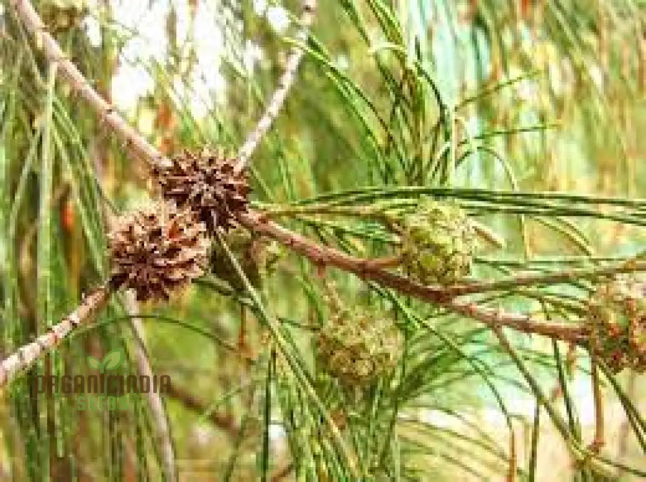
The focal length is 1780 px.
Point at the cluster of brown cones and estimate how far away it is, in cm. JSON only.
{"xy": [176, 224], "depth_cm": 29.2}
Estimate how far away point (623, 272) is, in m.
0.274
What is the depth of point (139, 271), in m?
0.288
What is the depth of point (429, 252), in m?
0.284
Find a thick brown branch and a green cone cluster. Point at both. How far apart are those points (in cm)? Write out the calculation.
Thick brown branch: pixel (407, 285), depth ≈ 29.9 cm
Green cone cluster: pixel (438, 242), depth ≈ 28.3 cm
Offset across the image ≈ 0.8 cm
Depth offset = 29.9 − 28.3 = 1.6 cm
Straight-line distance = √(offset across the image² + depth offset²) = √(0.8² + 1.6²) = 1.8 cm
